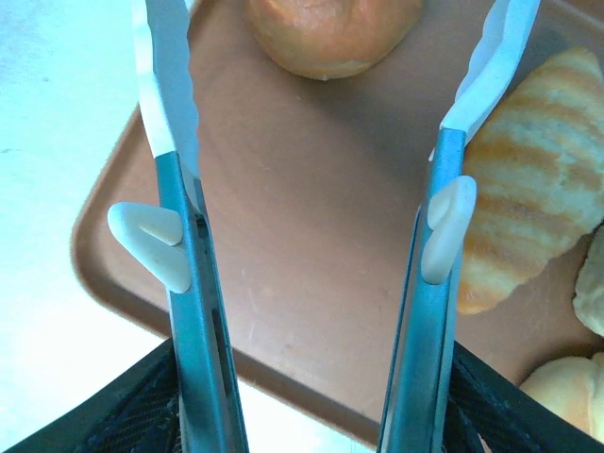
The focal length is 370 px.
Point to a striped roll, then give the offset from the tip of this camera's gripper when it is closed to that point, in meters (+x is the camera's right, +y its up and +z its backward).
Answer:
(528, 170), offset (0.097, 0.056, -0.064)

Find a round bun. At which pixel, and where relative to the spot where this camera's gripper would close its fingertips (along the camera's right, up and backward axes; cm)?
[330,32], offset (1.1, 11.8, -6.8)

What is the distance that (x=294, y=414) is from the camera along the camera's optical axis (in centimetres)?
20.3

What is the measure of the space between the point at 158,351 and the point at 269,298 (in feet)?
0.40

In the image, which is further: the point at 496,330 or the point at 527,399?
the point at 496,330

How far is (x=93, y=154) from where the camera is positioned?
200 mm

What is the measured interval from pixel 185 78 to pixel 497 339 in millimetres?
202

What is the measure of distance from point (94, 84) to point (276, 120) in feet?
0.33

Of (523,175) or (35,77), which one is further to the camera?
(35,77)

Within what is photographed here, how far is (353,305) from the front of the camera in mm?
201

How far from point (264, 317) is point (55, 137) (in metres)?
0.15

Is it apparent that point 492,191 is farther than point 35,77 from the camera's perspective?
No

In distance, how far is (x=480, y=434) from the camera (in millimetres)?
63

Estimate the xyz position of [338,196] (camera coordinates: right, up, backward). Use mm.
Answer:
(20, 15, -201)

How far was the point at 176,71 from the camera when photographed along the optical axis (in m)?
0.11

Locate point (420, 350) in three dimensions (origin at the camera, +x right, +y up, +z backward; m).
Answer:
(0.023, -0.025, -0.072)

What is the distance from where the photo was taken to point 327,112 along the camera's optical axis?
0.20 metres

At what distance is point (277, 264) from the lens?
20.0 cm

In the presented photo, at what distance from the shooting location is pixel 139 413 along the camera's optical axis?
2.54 inches
